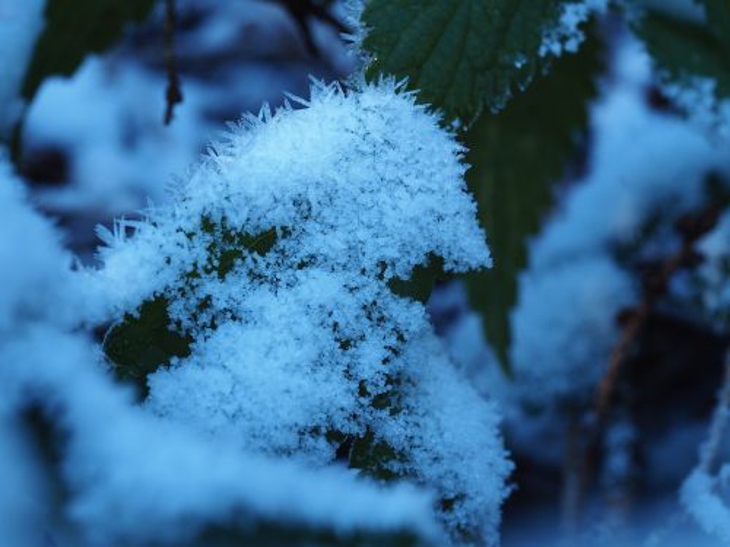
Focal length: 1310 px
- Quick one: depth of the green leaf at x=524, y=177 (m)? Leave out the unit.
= 0.222
